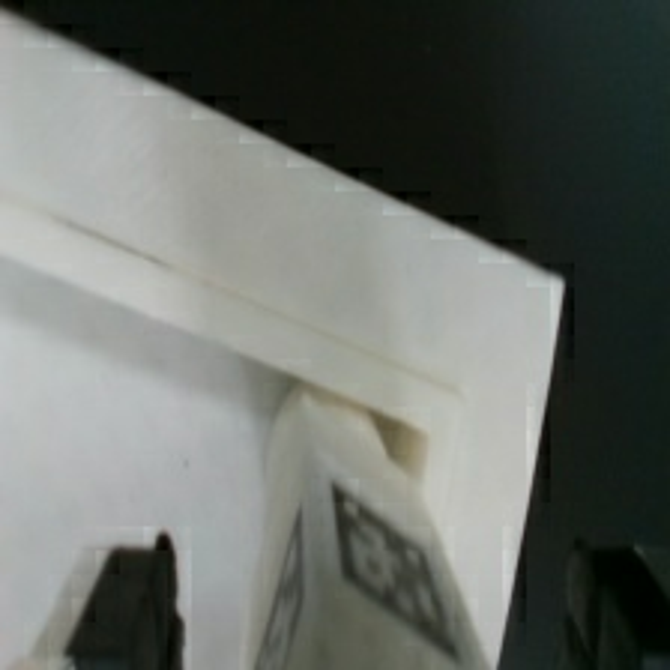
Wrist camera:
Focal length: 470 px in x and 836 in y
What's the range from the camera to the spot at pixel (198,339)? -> 12.6 cm
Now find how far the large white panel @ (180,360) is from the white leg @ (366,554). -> 7.2 cm
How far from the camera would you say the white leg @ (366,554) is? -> 7.4 cm
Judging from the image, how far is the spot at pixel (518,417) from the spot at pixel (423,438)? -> 2.3 cm
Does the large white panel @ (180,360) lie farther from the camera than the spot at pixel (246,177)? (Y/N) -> Y
